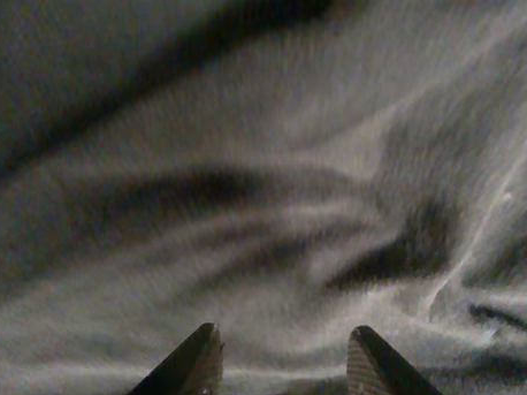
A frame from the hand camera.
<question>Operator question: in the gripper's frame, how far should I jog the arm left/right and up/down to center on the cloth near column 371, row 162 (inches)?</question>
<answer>right by 0.9 in; up by 1.5 in</answer>
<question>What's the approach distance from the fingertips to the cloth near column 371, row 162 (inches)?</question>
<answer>1.0 in</answer>
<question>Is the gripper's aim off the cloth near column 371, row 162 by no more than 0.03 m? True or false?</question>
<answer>false</answer>
